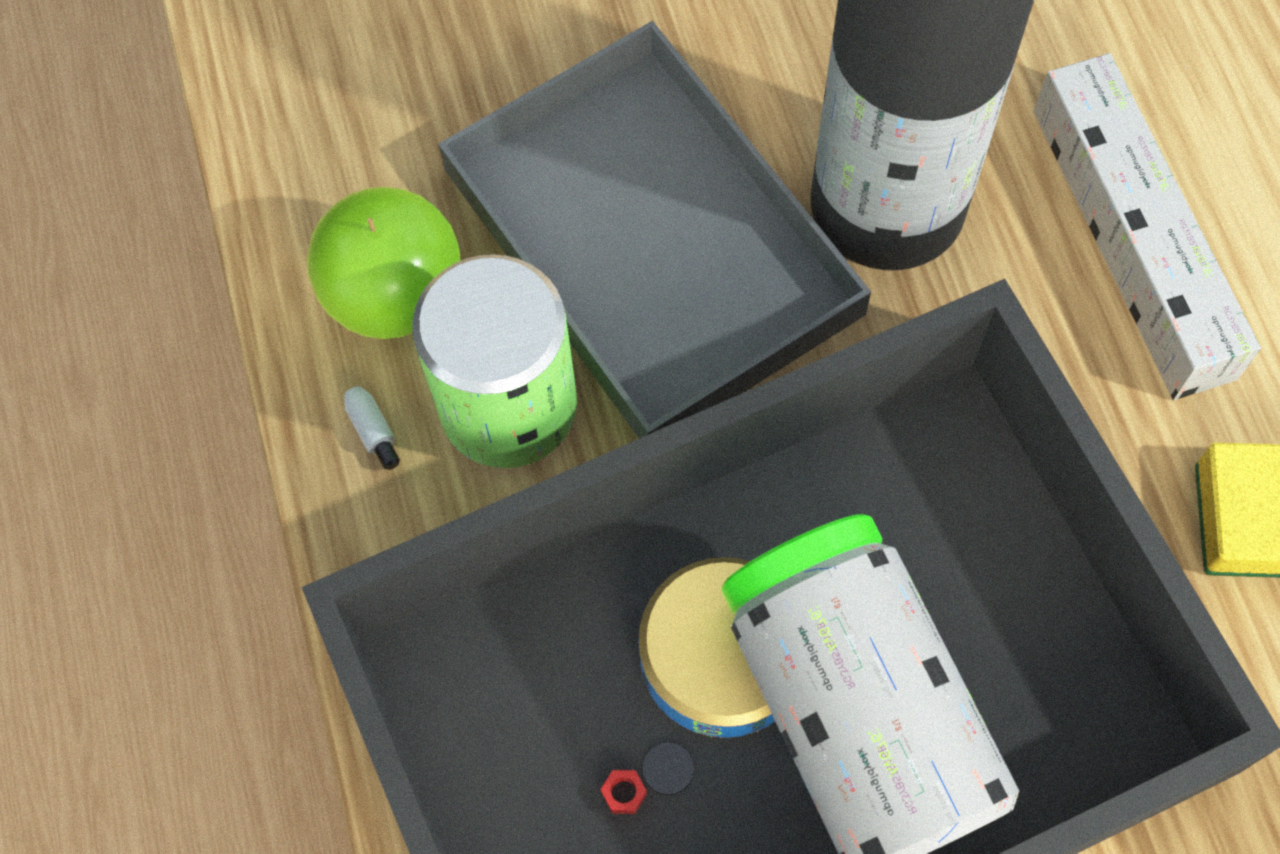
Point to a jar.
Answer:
(866, 693)

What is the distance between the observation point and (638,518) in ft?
3.001

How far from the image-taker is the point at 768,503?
0.916 meters

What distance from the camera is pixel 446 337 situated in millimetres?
838

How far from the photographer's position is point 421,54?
1028mm

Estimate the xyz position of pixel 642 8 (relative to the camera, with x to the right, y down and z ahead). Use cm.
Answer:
(0.1, -24.8, 103.7)

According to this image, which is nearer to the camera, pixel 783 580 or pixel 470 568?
pixel 783 580

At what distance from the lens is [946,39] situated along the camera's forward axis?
2.505 feet

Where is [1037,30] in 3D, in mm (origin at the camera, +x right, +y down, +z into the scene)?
(233, -232, 1025)

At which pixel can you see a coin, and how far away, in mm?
[668, 768], 864 mm

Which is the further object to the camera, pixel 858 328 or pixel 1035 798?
pixel 858 328

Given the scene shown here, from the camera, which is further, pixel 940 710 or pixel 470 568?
pixel 470 568

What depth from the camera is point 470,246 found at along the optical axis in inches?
38.58

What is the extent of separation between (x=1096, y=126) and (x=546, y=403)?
0.341 meters

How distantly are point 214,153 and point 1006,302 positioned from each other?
0.457 meters

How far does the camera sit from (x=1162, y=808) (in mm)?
822

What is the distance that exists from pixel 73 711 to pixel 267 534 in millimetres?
231

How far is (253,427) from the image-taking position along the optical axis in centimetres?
166.8

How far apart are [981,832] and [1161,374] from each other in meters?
0.268
